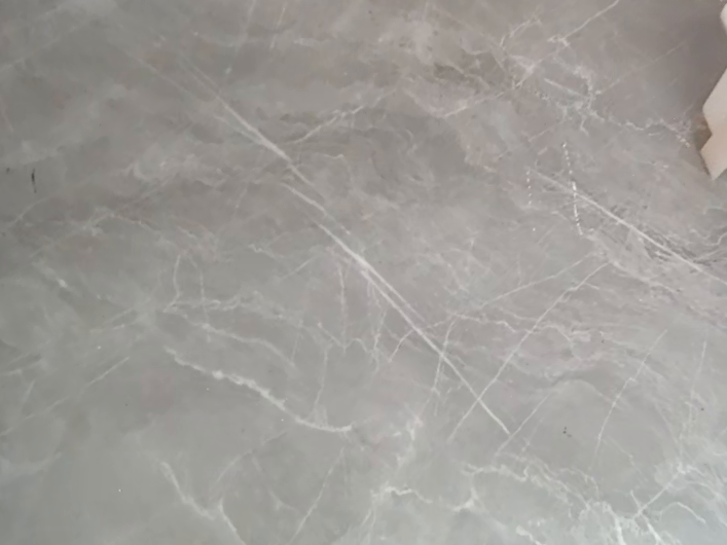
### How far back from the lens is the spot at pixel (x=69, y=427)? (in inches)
13.1 inches.

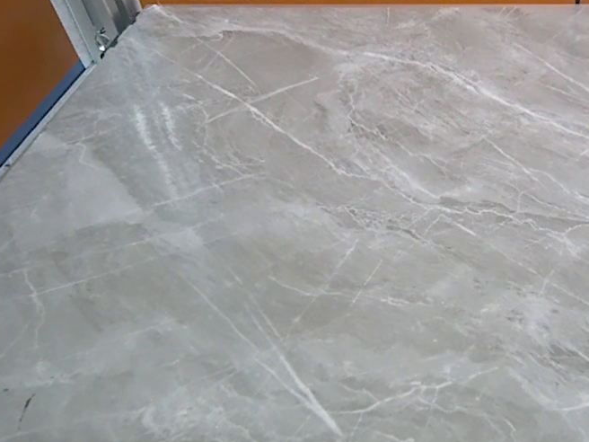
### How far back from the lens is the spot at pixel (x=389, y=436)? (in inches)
7.4 inches.

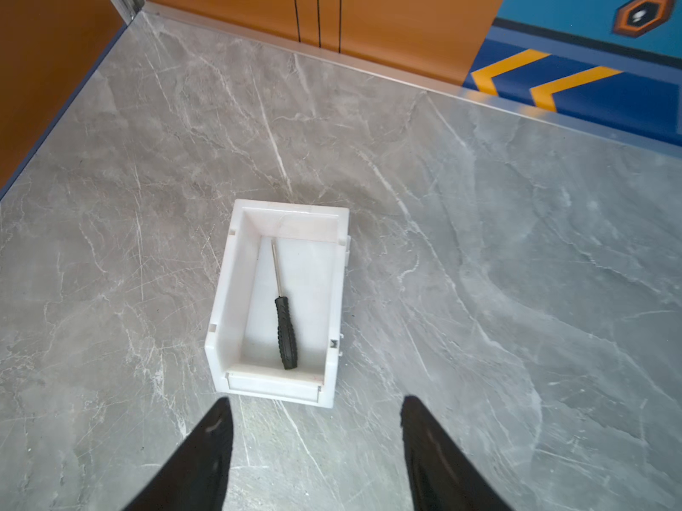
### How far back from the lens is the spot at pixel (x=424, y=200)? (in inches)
15.2 inches.

